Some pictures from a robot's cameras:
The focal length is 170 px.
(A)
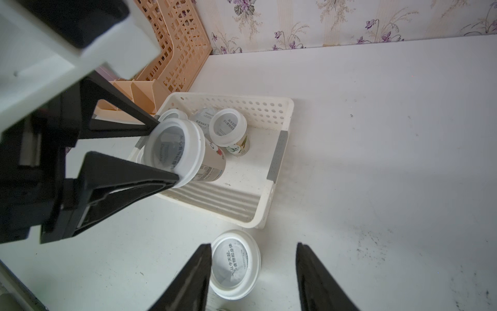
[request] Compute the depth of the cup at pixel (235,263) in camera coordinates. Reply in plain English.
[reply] 22.5 cm or so.
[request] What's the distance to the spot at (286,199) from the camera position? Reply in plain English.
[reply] Its depth is about 30.6 cm.
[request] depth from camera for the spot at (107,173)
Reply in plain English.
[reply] It's roughly 10.8 cm from the lens.
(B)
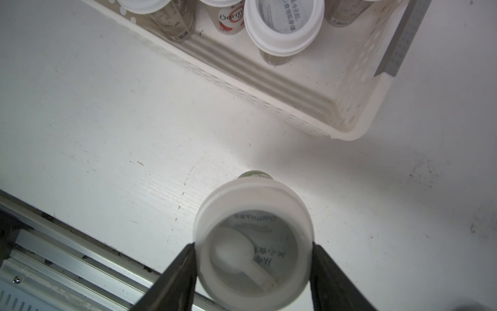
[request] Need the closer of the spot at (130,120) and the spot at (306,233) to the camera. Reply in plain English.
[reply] Should be the spot at (306,233).
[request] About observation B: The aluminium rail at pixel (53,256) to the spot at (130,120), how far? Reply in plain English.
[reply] 20.9 cm or so.
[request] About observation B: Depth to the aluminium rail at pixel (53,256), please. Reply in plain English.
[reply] I'd estimate 24.4 cm.
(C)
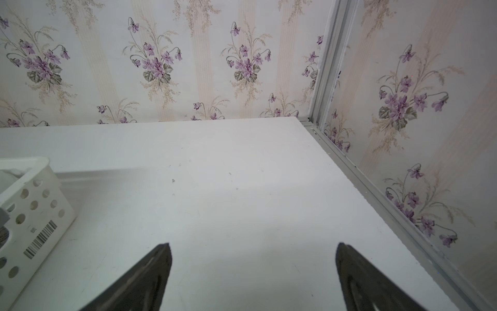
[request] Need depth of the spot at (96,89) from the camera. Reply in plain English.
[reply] The spot at (96,89) sits about 41.6 cm away.
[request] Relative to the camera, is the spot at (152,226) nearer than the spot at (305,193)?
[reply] yes
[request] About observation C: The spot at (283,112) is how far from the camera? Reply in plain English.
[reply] Close to 53.3 cm.
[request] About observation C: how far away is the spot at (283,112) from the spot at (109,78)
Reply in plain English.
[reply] They're about 45.7 cm apart.
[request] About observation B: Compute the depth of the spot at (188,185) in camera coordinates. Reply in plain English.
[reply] About 23.9 cm from the camera.
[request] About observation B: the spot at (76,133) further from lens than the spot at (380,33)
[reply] yes
